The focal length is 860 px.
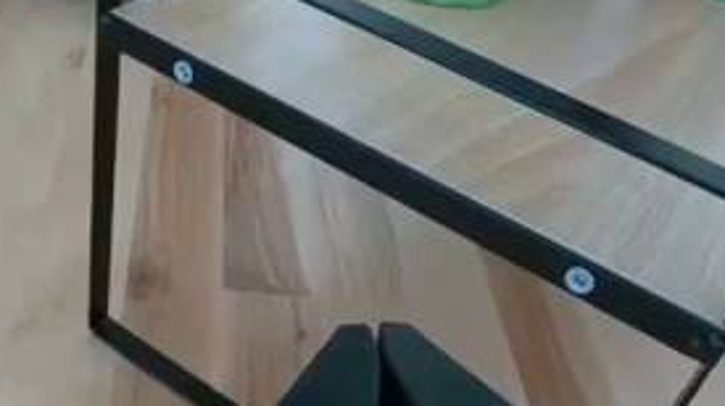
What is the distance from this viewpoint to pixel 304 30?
0.282m

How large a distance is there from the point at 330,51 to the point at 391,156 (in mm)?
55

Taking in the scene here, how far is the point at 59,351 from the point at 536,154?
0.208 m

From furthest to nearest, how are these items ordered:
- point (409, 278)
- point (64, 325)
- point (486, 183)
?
point (409, 278)
point (64, 325)
point (486, 183)

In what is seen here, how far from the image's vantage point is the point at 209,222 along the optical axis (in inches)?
16.59

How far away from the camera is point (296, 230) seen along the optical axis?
16.98 inches

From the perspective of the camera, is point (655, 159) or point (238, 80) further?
point (238, 80)

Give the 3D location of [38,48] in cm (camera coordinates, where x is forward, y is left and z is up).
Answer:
(51.5, 20.1, 9.5)

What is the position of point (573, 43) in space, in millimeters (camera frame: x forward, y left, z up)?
(317, -75, 57)

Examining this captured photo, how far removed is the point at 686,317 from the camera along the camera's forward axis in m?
0.210

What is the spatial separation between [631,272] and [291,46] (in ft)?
0.407

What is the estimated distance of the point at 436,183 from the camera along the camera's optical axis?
0.759 ft

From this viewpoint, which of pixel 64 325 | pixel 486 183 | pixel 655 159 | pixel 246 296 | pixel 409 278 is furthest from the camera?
pixel 409 278

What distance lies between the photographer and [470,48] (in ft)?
0.970

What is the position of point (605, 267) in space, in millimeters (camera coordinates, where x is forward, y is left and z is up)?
(217, -59, -16)

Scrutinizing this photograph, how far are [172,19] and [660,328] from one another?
0.555 ft

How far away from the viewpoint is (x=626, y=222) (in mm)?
234

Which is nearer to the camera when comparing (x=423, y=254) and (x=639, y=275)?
(x=639, y=275)

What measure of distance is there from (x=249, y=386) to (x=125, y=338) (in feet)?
0.181

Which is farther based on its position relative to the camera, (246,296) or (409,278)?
(409,278)

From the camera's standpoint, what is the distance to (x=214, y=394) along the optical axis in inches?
13.25

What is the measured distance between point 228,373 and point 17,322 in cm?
9.1

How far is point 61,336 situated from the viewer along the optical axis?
0.346m
